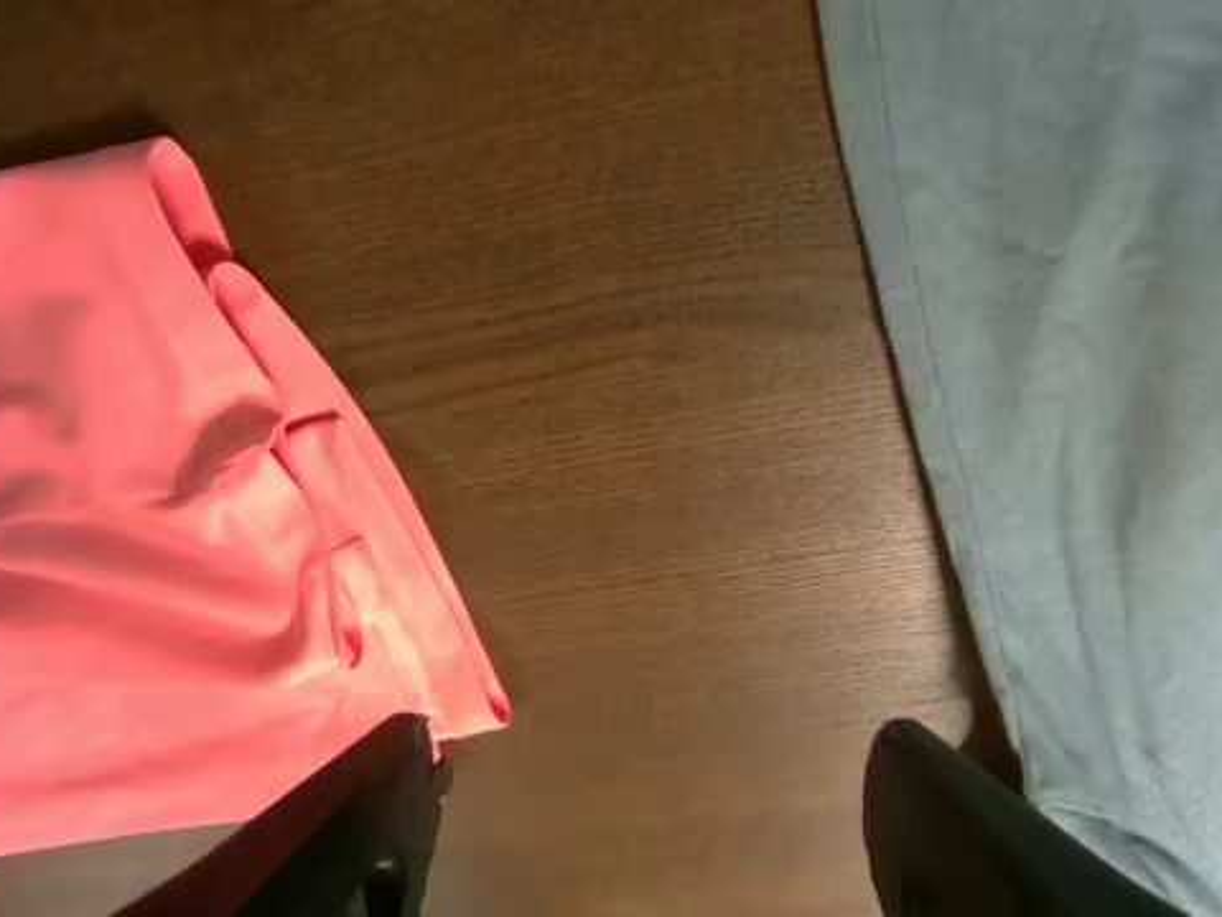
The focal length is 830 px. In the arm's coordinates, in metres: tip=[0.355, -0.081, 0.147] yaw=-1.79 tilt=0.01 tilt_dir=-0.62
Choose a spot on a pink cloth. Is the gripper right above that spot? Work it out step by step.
Pink cloth: pixel (151, 597)
Where the gripper would land: (650, 356)
Gap right in the image ≈ -0.145 m
Gap up in the image ≈ -0.065 m
Image right, in the arm's axes = (cos(yaw), sin(yaw)) = (cos(-1.79), sin(-1.79)) = (-0.217, -0.976)
Image up, in the arm's axes = (-sin(yaw), cos(yaw)) = (0.976, -0.217)
Move = gap right × image right + gap up × image up = -0.145 × (-0.217, -0.976) + (-0.065) × (0.976, -0.217) = (-0.032, 0.156) m
Goal = tip + move = (0.355, -0.081) + (-0.032, 0.156) = (0.323, 0.075) m
Distance to move = √((-0.032)² + 0.156²) = 0.159 m
Lined up (within 0.02 m)? 0.159 ≥ 0.02, so no
